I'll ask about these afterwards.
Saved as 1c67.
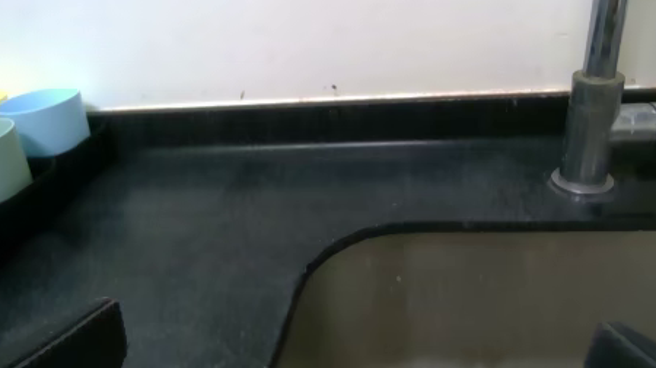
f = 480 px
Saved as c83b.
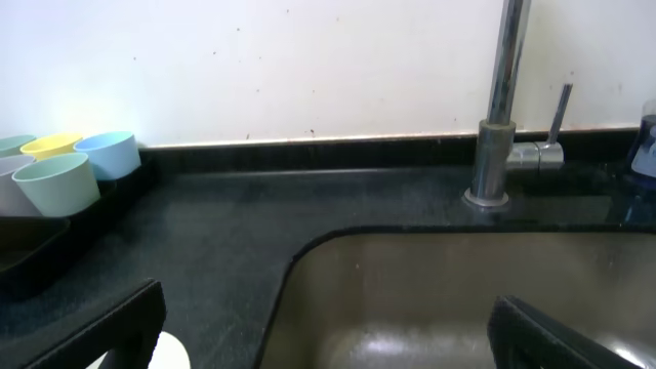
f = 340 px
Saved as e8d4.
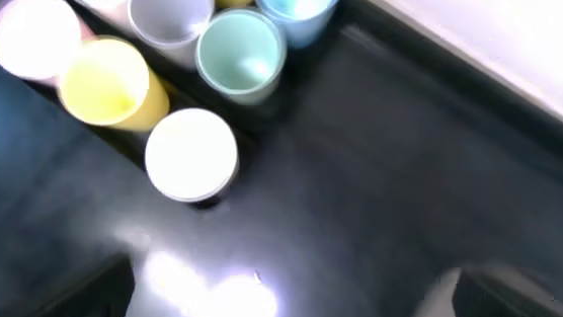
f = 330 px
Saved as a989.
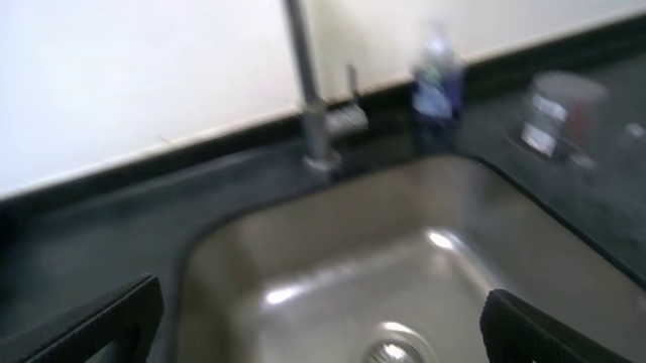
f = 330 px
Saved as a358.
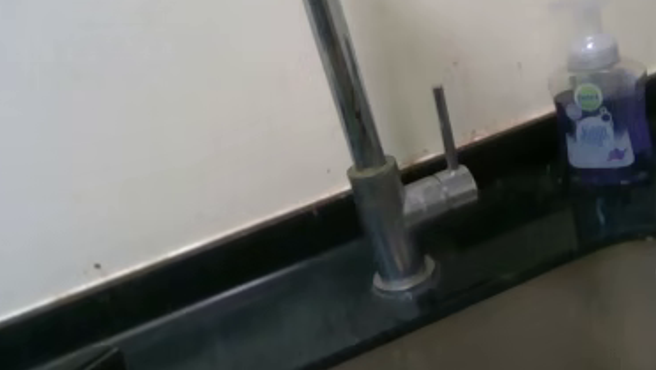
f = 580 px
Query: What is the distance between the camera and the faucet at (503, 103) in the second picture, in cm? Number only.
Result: 35.5
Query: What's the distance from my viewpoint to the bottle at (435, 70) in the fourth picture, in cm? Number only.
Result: 52.6
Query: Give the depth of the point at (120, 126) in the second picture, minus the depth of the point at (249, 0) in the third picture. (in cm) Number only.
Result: 15.2
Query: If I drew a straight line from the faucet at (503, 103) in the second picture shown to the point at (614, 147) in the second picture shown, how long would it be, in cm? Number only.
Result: 23.7
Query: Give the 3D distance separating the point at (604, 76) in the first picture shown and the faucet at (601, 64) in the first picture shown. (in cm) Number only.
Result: 0.9
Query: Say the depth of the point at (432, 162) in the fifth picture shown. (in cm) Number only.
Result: 54.0
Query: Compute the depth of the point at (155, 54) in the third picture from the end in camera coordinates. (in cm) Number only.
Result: 38.7
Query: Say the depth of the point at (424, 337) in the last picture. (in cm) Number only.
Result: 39.1
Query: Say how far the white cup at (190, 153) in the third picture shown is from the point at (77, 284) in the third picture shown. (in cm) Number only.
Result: 22.7
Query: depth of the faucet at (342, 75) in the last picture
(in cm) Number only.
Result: 40.1
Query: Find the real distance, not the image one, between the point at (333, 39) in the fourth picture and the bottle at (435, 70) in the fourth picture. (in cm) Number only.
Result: 17.1
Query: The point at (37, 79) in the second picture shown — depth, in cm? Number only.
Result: 50.2
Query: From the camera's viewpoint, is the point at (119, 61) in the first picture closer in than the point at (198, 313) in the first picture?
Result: No.
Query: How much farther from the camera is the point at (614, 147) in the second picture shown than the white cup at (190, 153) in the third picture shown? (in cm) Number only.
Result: 15.9
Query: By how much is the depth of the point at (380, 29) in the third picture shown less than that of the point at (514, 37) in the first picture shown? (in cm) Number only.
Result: 7.2
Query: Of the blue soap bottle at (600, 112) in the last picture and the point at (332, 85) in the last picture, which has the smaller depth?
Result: point at (332, 85) in the last picture
